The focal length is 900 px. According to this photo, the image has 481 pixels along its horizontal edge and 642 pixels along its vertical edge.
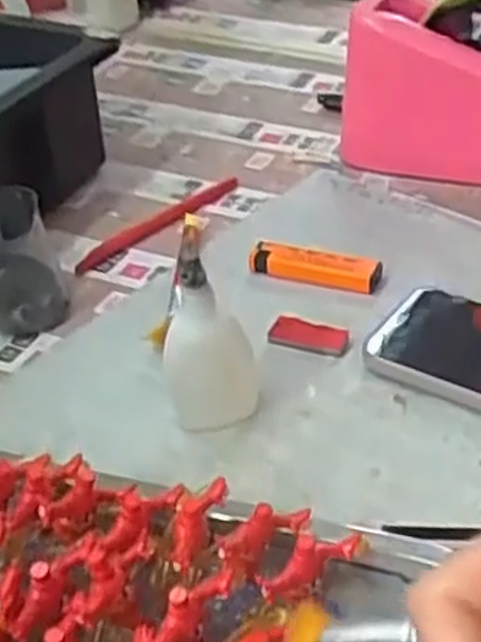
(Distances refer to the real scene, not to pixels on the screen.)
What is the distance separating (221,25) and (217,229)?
0.393m

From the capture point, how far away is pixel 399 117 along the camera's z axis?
651 mm

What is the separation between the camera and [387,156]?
2.202 ft

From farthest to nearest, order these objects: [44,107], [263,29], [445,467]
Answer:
[263,29], [44,107], [445,467]

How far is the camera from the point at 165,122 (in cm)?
78.2

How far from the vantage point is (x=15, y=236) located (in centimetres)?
57.9

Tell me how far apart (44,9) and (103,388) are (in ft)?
1.938

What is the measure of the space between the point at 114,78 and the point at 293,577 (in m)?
0.638

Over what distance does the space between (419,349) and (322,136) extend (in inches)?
12.03

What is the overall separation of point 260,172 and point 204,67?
0.222 metres

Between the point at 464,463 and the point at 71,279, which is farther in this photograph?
the point at 71,279

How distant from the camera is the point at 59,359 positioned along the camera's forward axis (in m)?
0.536

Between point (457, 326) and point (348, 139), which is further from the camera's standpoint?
point (348, 139)

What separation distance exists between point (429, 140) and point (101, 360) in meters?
0.288

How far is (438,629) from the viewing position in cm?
17.8

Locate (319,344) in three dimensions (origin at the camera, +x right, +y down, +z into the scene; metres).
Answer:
(0.046, 0.014, 0.514)

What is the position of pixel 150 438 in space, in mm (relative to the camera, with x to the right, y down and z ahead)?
(-47, 63, 475)

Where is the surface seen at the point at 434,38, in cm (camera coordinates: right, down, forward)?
(13.0, -18.7, 61.7)

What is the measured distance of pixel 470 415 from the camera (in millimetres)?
449

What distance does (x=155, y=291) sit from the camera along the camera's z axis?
582mm

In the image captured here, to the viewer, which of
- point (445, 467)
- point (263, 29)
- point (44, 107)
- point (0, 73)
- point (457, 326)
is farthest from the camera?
point (263, 29)

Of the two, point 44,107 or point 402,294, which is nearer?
point 402,294

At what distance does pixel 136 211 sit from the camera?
670 mm
